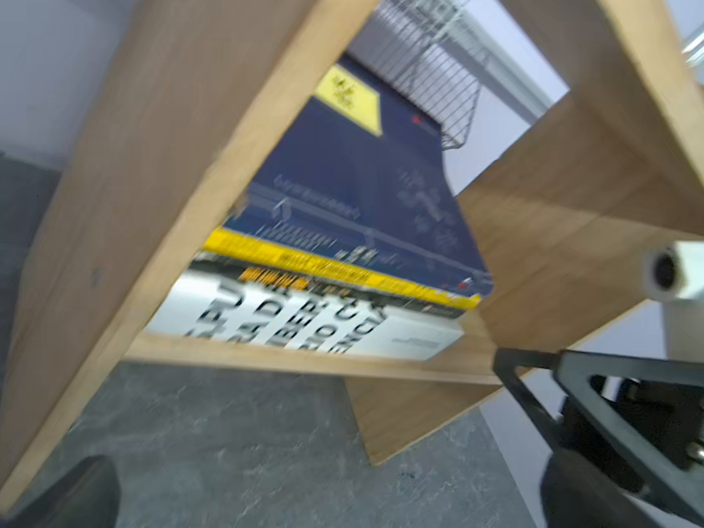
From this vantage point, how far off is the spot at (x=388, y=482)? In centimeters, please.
55.4 cm
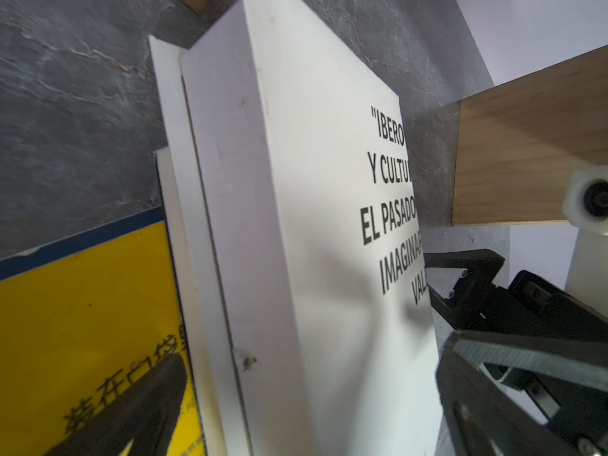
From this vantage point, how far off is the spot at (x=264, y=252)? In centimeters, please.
7.4 cm
